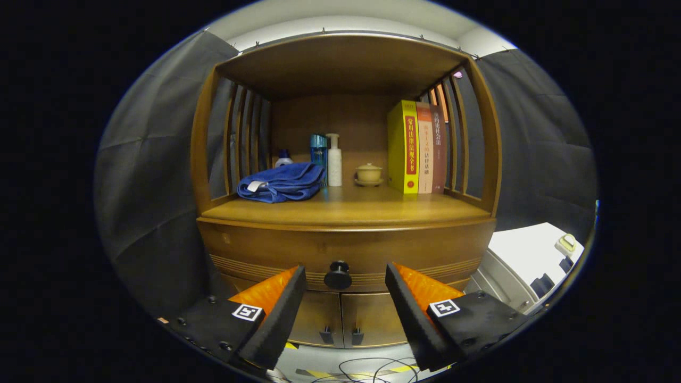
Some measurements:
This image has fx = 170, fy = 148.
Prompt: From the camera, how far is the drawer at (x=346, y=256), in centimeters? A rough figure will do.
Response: 25

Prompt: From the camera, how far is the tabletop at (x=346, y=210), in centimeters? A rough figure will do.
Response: 30

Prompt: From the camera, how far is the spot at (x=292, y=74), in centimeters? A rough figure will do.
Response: 35

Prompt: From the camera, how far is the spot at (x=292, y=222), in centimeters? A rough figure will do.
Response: 26

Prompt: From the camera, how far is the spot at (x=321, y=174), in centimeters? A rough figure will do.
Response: 45

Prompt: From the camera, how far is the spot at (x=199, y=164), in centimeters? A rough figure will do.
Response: 25

